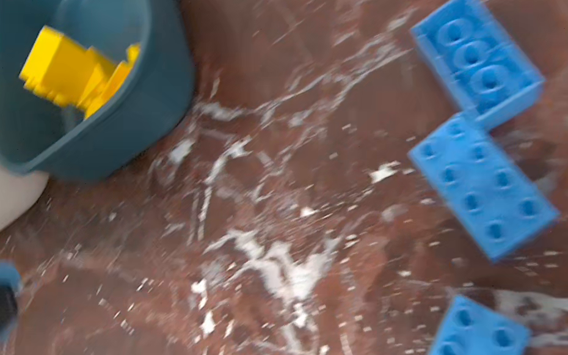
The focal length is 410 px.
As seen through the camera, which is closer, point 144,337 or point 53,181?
point 144,337

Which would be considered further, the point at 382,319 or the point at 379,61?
the point at 379,61

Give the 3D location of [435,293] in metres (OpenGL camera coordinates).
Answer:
(0.077, -0.056, -0.207)

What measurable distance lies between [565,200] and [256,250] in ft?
0.55

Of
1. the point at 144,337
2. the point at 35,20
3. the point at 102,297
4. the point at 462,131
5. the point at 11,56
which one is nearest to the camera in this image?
the point at 462,131

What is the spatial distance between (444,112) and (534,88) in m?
0.05

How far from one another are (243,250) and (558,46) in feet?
0.67

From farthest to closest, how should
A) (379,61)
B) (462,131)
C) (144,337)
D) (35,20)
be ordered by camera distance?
1. (35,20)
2. (144,337)
3. (379,61)
4. (462,131)

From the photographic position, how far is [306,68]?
285mm

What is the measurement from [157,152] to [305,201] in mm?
137

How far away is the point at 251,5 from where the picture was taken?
32.4 cm

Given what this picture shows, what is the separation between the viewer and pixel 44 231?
14.43 inches

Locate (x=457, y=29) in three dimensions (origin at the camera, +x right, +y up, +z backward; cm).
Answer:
(9.0, 7.2, -22.2)

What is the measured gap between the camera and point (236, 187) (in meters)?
0.28

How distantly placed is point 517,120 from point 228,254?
0.600ft

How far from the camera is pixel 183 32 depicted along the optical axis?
333mm

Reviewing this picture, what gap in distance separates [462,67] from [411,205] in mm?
71

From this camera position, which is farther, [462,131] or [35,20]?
[35,20]

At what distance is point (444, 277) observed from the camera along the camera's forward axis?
8.19 inches

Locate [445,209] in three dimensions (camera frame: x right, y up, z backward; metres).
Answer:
(0.085, -0.017, -0.217)

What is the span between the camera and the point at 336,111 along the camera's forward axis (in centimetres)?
26.5

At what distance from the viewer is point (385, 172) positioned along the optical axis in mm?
239

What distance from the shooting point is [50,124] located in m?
0.37
